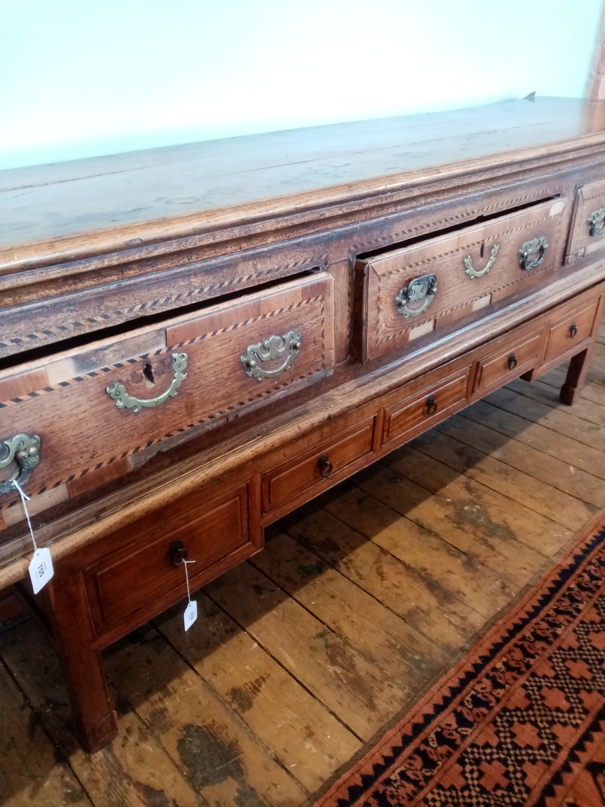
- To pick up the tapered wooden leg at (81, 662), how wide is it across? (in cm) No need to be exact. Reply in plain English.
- About 5 cm.
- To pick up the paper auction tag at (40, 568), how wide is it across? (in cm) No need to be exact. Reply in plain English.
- About 3 cm.
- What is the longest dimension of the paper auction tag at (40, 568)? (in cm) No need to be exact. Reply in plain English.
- It's 5 cm long.
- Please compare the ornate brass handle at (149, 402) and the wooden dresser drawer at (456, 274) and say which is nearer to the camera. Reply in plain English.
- The closer one is the ornate brass handle.
